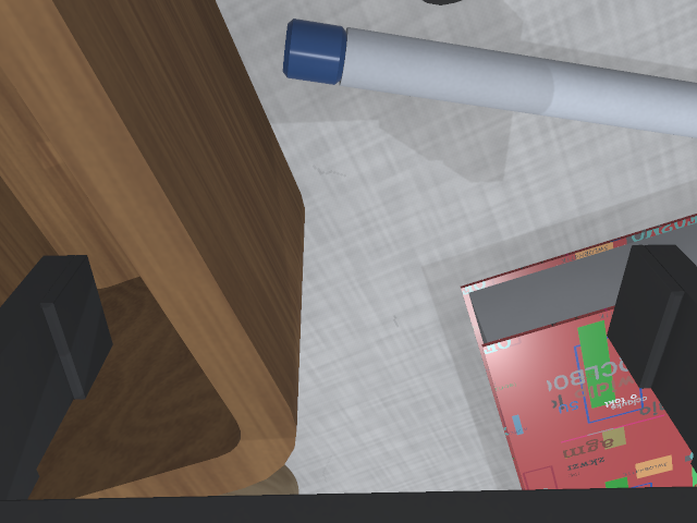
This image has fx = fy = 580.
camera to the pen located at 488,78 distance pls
11.1 cm
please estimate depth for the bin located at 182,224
6.3 cm
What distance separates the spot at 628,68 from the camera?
12.2 cm
